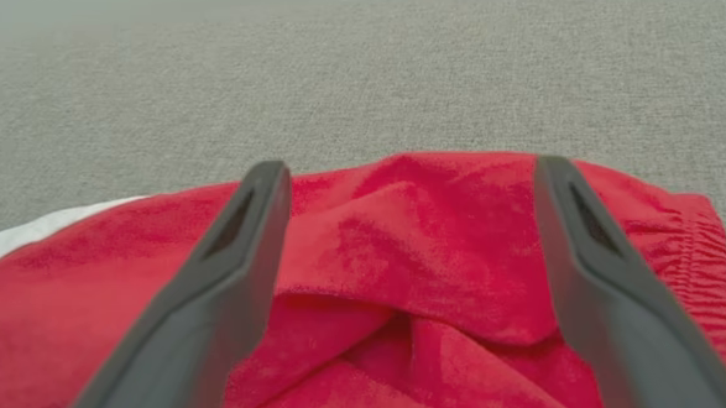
Compare the point at (236, 314) with the bunched red cloth located at (401, 280): which one is closer to the camera?
The point at (236, 314).
Compare the point at (82, 171) with the point at (409, 271): which one is closer to the camera?
The point at (409, 271).
Compare the point at (674, 327) with the point at (546, 385): which one is closer to the camera?
The point at (674, 327).
Compare the point at (635, 167) with the point at (172, 179): which one is closer to the camera?
The point at (635, 167).
The bunched red cloth located at (401, 280) and the point at (546, 385): distance?
~51 mm.
